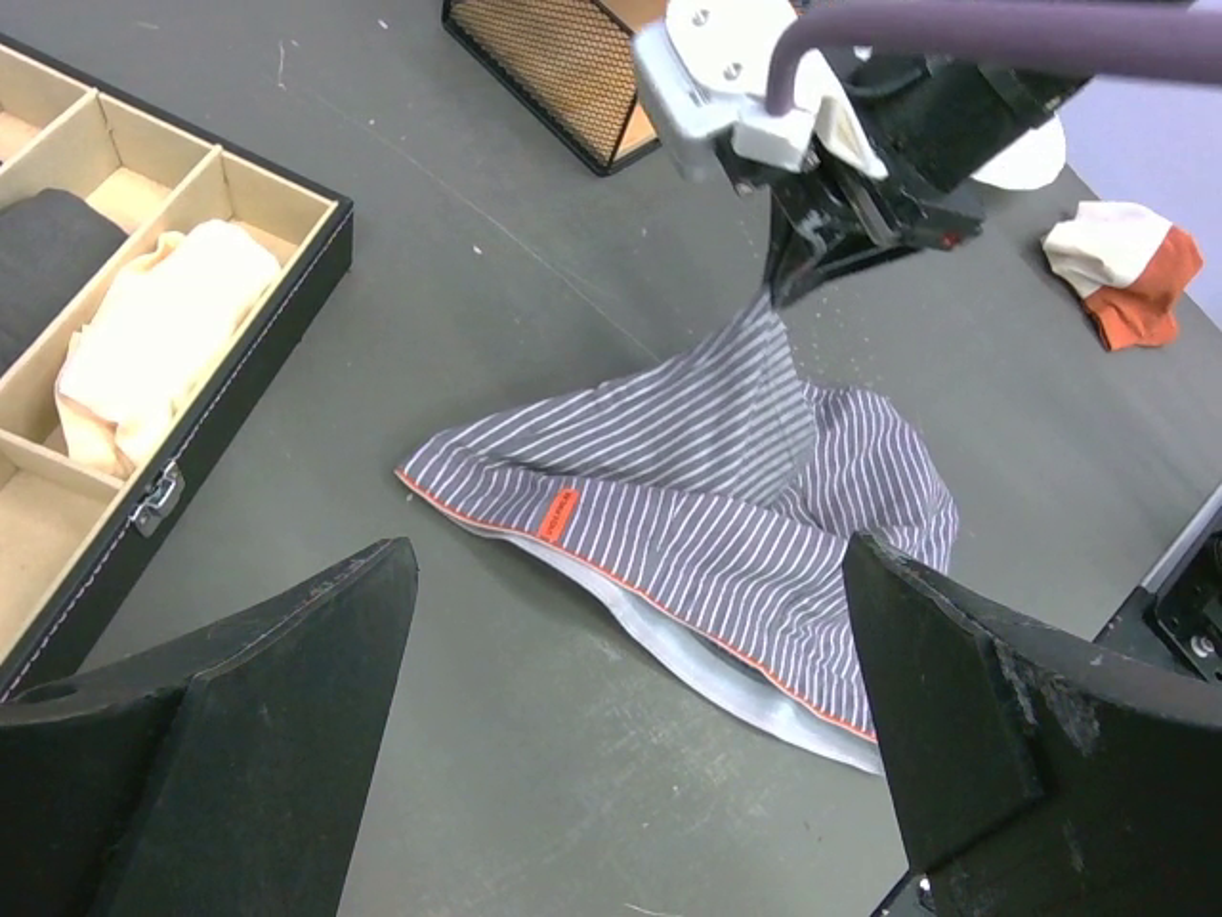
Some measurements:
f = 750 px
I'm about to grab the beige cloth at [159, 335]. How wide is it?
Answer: About 51 mm
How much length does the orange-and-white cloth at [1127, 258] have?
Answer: About 131 mm
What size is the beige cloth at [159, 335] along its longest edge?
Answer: About 117 mm
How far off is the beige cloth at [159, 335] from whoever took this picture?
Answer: About 300 mm
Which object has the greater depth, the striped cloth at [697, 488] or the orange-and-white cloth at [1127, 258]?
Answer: The orange-and-white cloth
